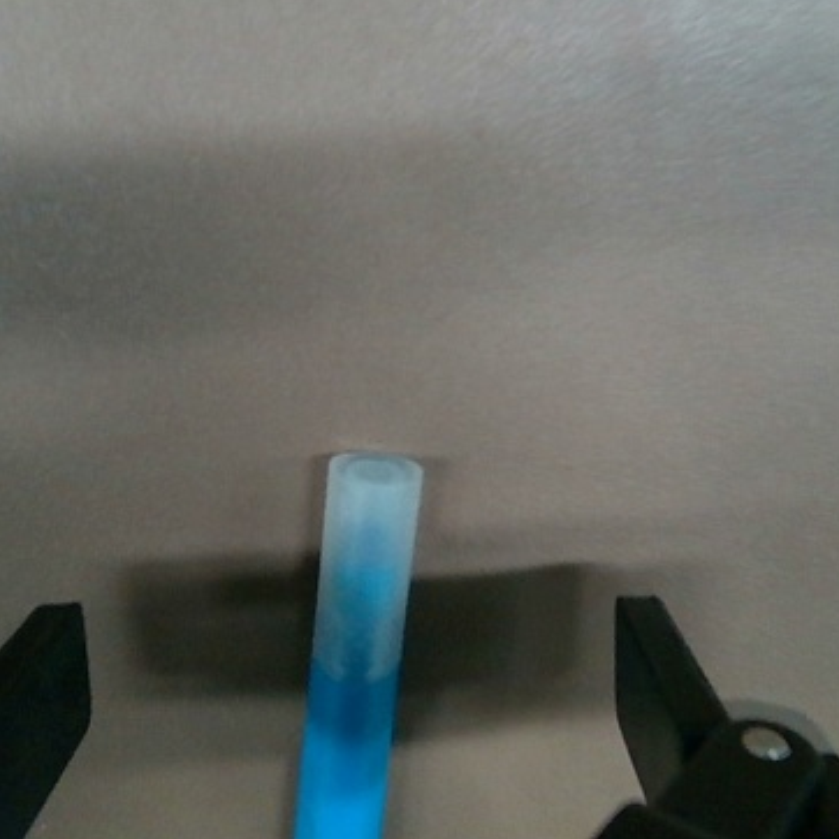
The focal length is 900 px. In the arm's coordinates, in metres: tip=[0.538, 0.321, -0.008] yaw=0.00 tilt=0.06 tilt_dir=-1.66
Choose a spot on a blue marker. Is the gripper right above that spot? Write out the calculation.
Blue marker: at (371, 506)
Spot straight below the gripper: (352, 615)
Error right in the image: about 0.005 m
Error up in the image: about 0.028 m
Image right, in the arm's axes = (cos(yaw), sin(yaw)) = (cos(0.00), sin(0.00)) = (1.000, 0.000)
Image up, in the arm's axes = (-sin(yaw), cos(yaw)) = (0.000, 1.000)
Move = error right * image right + error up * image up = 0.005 * (1.000, 0.000) + 0.028 * (0.000, 1.000) = (0.005, 0.028) m
Target = tip + move = (0.538, 0.321) + (0.005, 0.028) = (0.543, 0.349) m
Length of the move = sqrt(0.005^2 + 0.028^2) = 0.028 m
Lined up (within 0.02 m)? 0.028 >= 0.02, so no
